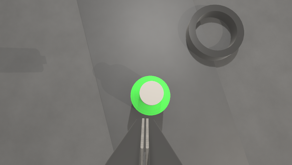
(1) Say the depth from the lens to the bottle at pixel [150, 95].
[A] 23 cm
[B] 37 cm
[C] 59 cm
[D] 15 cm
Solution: A
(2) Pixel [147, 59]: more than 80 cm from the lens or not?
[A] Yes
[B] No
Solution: B
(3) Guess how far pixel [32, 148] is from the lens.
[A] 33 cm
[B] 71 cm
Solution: A
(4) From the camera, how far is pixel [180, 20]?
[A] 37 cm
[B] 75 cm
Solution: A
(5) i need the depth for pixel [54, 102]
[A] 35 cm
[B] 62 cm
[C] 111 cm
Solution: A
